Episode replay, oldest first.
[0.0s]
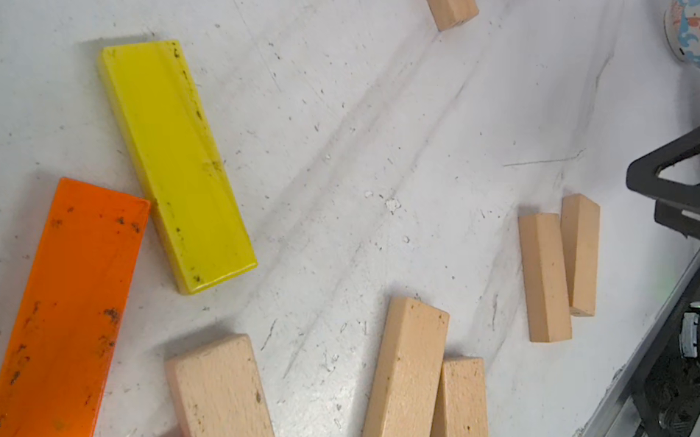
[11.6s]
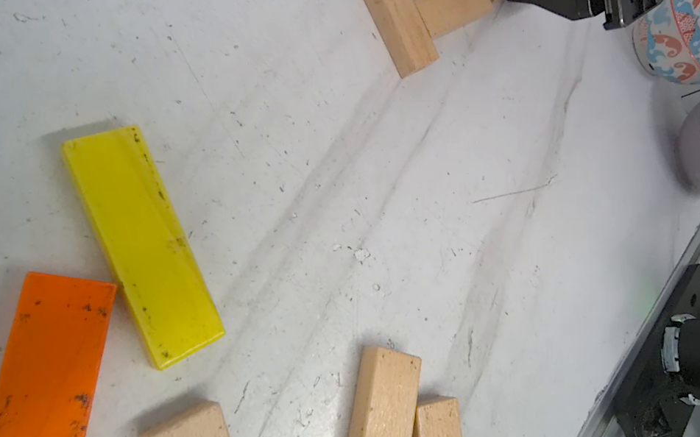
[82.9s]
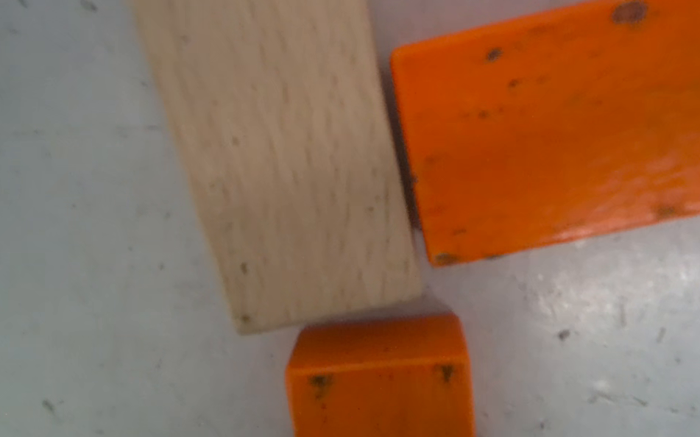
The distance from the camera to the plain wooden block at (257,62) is 63 mm.
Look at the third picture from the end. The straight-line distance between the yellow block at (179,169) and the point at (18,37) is 68 mm.
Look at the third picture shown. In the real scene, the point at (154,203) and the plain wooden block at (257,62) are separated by 33 mm, point to point.
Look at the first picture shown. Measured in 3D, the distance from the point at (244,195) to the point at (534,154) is 210 mm.
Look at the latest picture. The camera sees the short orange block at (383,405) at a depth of 76 mm.
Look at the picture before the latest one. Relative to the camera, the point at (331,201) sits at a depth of 264 mm.
